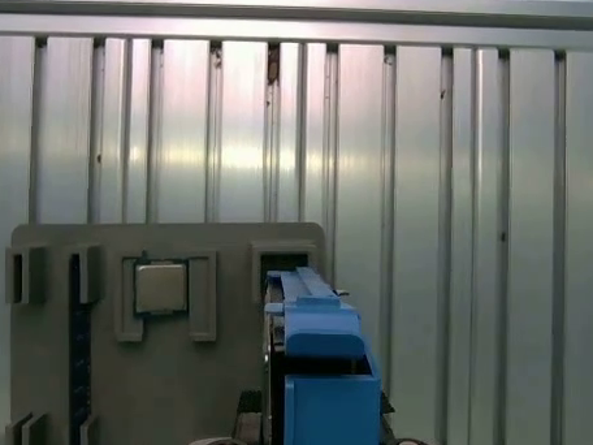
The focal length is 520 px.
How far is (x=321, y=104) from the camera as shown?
13.95 inches

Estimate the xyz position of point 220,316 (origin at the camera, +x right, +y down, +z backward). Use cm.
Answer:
(-5.0, 6.2, -33.8)

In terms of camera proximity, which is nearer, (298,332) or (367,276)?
(298,332)

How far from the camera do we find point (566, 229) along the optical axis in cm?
36.4

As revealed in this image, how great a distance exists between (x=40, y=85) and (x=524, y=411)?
40.1 cm

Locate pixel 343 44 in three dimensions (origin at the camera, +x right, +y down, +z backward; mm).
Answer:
(33, -123, -356)

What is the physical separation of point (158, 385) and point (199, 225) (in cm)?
10.8

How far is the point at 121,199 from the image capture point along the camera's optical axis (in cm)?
34.7

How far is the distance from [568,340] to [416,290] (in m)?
0.111

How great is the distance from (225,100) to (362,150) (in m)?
0.099

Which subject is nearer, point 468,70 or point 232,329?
point 232,329

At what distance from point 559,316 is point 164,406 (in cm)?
27.7

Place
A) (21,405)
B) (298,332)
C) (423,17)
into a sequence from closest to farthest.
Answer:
(298,332), (21,405), (423,17)

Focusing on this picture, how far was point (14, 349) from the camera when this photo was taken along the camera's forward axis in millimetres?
331

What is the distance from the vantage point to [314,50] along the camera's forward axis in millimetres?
354

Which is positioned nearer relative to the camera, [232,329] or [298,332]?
[298,332]

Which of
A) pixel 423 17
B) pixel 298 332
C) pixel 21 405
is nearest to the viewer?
pixel 298 332

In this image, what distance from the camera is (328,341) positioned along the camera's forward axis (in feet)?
0.390

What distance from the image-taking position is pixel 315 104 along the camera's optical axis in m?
0.354

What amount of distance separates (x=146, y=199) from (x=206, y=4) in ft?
0.459

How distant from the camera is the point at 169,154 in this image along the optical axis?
348 millimetres

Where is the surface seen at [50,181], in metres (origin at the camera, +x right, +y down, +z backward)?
(-0.168, -0.028, -0.343)

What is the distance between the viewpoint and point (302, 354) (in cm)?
11.9
